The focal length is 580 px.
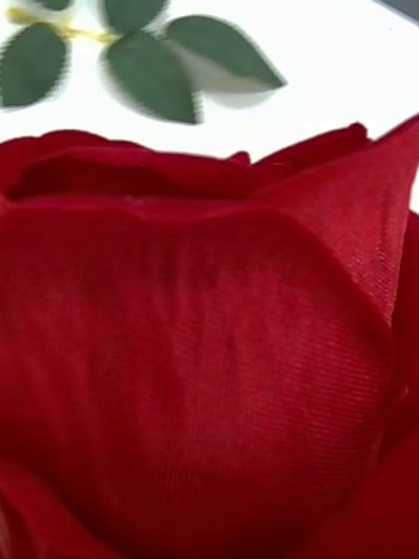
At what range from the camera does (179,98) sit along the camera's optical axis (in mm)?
303

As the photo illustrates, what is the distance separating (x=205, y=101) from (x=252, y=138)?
0.033 meters

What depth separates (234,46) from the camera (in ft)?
1.054

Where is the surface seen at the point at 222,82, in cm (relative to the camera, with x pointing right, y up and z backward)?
(0.7, 10.5, -31.8)

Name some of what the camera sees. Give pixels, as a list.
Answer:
- red rose (165, 432)

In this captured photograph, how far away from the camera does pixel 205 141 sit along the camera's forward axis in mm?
311

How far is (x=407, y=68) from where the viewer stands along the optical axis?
0.383 m

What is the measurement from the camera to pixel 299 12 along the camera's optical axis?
353mm

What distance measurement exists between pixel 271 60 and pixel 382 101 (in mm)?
79

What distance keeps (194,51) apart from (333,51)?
96 millimetres

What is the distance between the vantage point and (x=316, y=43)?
35.4cm

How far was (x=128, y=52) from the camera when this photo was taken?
0.293m

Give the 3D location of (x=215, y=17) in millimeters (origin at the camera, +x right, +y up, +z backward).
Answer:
(3, 142, -325)

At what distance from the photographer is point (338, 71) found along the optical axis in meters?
0.358
